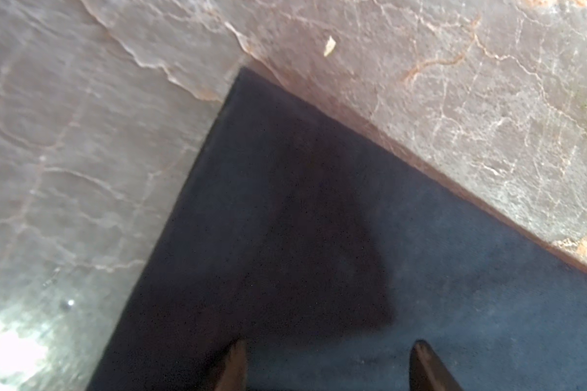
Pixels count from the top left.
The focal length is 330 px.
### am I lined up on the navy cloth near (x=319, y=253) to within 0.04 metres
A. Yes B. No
A. Yes

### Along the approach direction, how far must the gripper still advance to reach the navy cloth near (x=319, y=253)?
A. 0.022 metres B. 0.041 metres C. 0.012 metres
A. 0.022 metres

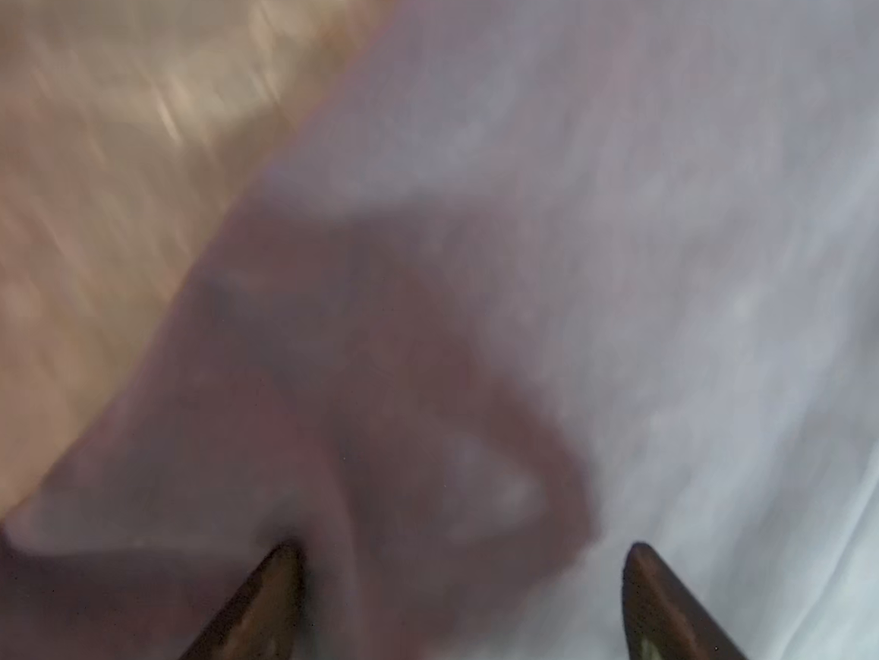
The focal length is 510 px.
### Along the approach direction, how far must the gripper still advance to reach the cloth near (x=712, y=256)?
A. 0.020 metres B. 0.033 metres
B. 0.033 metres

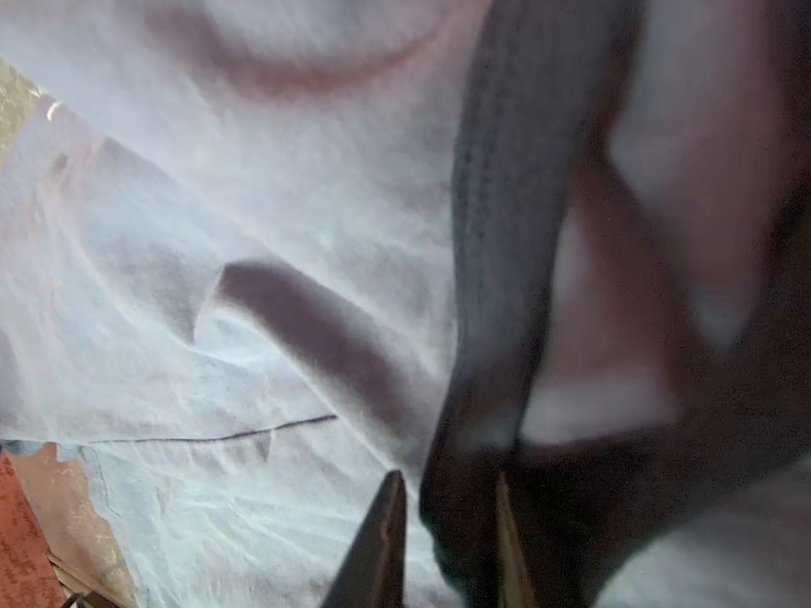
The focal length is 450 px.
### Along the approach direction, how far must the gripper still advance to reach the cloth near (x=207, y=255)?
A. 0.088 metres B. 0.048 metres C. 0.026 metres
B. 0.048 metres

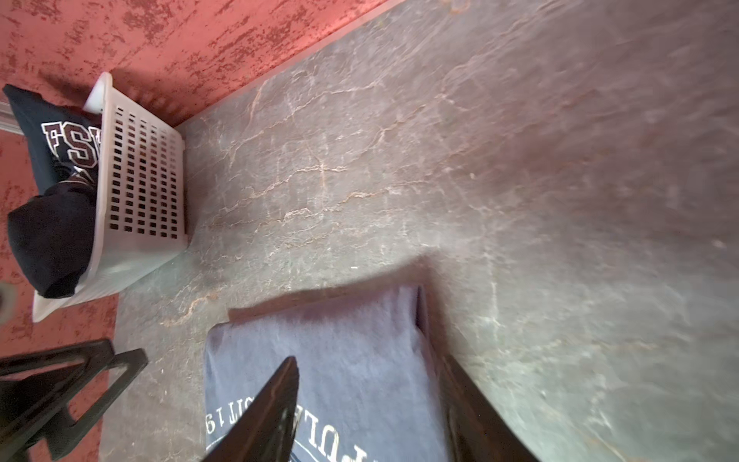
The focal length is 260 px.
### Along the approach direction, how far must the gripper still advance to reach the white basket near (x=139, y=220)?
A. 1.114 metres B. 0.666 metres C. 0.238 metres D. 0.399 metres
C. 0.238 metres

